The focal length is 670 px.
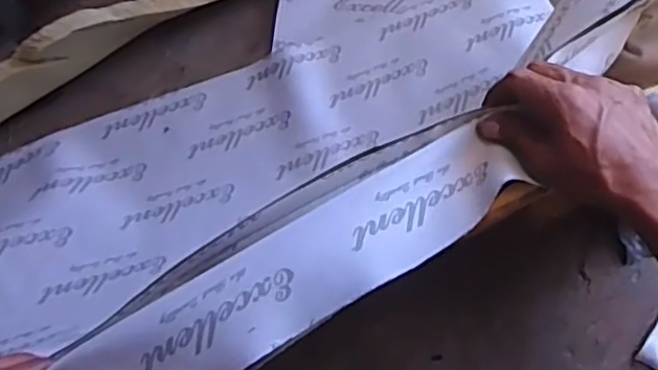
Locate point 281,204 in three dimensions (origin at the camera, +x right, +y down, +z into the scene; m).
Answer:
(-0.032, 0.012, 0.492)

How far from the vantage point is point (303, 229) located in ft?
1.555

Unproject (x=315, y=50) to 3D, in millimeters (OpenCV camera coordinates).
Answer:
(-13, -149, 735)

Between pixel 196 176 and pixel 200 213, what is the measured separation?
0.040 metres

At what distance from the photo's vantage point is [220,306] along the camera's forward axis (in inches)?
18.01

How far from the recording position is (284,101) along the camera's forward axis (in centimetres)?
72.4

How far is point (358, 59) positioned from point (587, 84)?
1.072 ft

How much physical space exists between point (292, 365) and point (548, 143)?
1.064 ft

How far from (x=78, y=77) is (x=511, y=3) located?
47.5 cm

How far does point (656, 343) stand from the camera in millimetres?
619

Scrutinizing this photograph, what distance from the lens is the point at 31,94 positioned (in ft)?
2.356

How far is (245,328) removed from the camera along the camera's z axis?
0.454 metres

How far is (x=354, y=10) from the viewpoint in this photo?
2.460 ft

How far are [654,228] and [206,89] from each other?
1.609 ft

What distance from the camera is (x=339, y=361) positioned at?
64.0cm

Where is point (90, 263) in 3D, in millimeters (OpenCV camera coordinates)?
(-223, 72, 673)

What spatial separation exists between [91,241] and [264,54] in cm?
26.0

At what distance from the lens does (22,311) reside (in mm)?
651
